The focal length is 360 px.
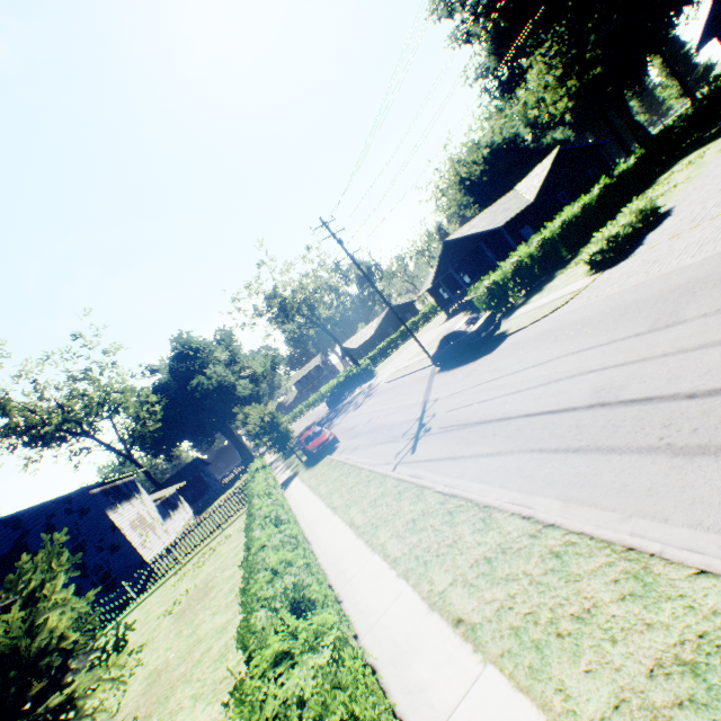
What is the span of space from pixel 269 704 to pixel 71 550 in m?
31.6

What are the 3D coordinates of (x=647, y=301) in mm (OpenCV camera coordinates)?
(7599, -1568, 9555)

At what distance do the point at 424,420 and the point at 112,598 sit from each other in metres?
23.5

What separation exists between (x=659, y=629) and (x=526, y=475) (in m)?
3.50

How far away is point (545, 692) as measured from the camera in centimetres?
344

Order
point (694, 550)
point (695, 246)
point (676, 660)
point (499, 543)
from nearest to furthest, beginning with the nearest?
point (676, 660), point (694, 550), point (499, 543), point (695, 246)

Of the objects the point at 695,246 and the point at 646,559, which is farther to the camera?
the point at 695,246

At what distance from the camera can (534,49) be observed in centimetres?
4156

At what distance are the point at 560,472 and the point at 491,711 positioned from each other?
3661 millimetres

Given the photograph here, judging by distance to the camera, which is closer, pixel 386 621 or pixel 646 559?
pixel 646 559

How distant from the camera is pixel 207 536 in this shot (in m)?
24.7

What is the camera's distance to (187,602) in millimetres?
15148

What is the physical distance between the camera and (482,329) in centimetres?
1720

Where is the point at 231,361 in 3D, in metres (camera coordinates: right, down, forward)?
(-27.17, 0.12, 75.94)

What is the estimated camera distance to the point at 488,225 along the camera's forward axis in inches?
1145

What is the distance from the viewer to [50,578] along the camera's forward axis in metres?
10.4

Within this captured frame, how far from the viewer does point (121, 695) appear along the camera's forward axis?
11.2m

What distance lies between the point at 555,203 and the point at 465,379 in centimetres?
2376

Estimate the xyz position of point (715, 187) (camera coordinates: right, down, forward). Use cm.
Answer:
(1407, -684, 1427)

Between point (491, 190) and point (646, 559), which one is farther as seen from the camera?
point (491, 190)

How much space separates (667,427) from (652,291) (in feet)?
20.8

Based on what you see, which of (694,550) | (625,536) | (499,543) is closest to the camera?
(694,550)

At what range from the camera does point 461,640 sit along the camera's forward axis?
4555 millimetres
